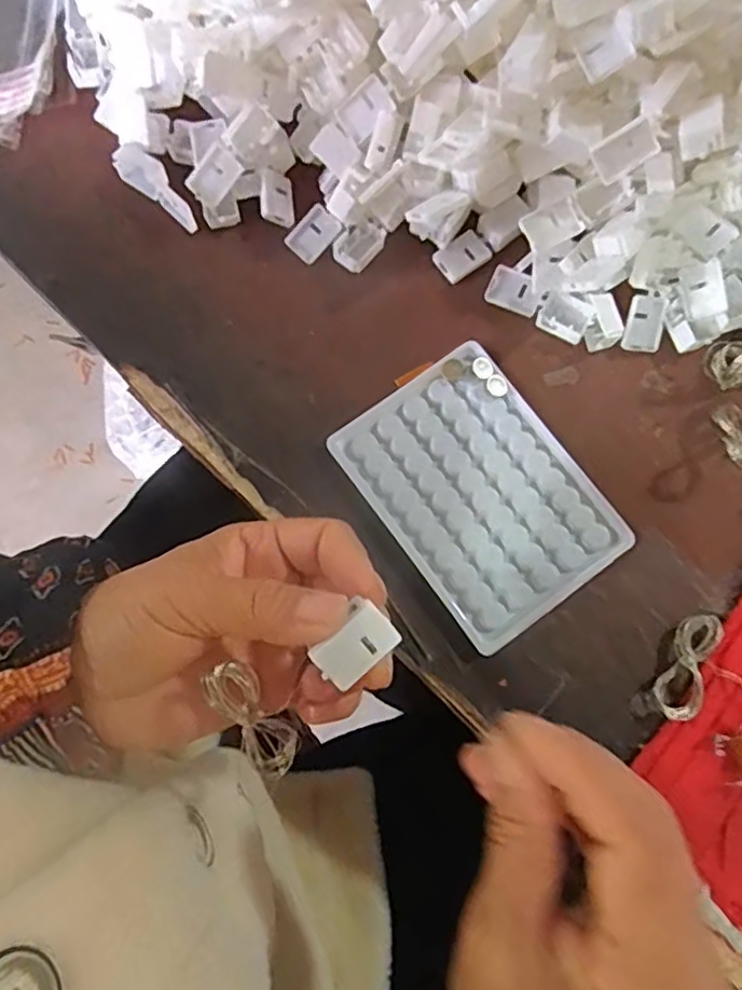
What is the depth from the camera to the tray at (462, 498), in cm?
33.2
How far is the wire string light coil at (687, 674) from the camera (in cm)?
31.3
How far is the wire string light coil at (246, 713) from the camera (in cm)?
23.6
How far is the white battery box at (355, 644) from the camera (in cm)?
22.4
